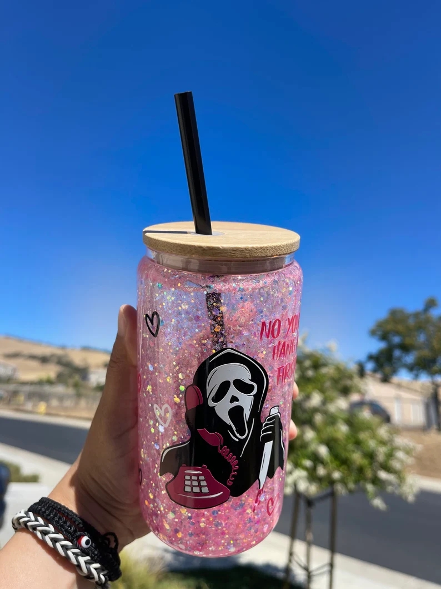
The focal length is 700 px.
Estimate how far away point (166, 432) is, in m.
0.32
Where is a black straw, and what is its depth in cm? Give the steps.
Position in the image: (193, 161)
Edges: (183, 92), (204, 234)
Size in pixels = sqrt((204 - 183)^2 + (234 - 92)^2) = 144 px
Actual size ≈ 6.6 cm
Depth = focal length * actual size / size in pixels = 700 * 6.6 / 144 = 32.1 cm
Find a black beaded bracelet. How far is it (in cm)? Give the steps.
Position in the image: (81, 535)
Edges: (39, 500), (120, 570)
Size in pixels = sqrt((120 - 39)^2 + (570 - 500)^2) = 107 px
Actual size ≈ 5.5 cm
Depth = focal length * actual size / size in pixels = 700 * 5.5 / 107 = 36.0 cm
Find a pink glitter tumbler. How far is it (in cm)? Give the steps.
Position in the image: (215, 371)
Edges: (190, 92), (215, 555)
Size in pixels = sqrt((215 - 190)^2 + (555 - 92)^2) = 464 px
Actual size ≈ 20.5 cm
Depth = focal length * actual size / size in pixels = 700 * 20.5 / 464 = 30.9 cm
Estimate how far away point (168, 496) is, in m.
0.32
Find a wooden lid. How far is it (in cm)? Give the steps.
Position in the image: (221, 239)
Edges: (144, 238), (299, 242)
Size in pixels = sqrt((299 - 144)^2 + (242 - 238)^2) = 155 px
Actual size ≈ 6.8 cm
Depth = focal length * actual size / size in pixels = 700 * 6.8 / 155 = 30.7 cm
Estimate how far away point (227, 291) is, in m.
0.30
